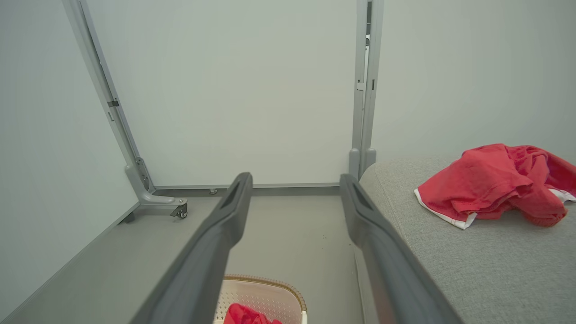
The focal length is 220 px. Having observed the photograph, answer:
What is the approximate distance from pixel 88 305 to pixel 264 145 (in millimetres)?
773

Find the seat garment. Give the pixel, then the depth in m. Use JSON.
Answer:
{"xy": [490, 185], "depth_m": 0.282}

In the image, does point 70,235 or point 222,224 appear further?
point 70,235

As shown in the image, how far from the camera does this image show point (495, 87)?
740mm

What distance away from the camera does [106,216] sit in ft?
2.642

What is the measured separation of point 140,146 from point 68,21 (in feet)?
1.662

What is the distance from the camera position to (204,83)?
0.849 m

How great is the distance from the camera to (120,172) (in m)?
0.868

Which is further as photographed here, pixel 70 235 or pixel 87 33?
pixel 87 33

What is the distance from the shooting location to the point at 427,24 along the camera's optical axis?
69.3 centimetres

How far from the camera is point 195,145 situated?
96.7 cm

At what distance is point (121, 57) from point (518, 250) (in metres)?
1.207

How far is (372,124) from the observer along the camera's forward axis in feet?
2.786

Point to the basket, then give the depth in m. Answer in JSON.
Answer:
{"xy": [270, 292], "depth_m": 0.488}

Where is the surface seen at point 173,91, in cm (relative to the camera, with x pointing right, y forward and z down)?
(-45.6, 87.3, -28.3)

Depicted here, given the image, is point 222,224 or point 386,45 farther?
point 386,45

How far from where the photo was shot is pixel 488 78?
2.400 ft

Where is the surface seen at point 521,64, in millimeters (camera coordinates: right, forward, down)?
(790, 699, -329)

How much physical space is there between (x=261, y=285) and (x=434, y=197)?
1.285ft
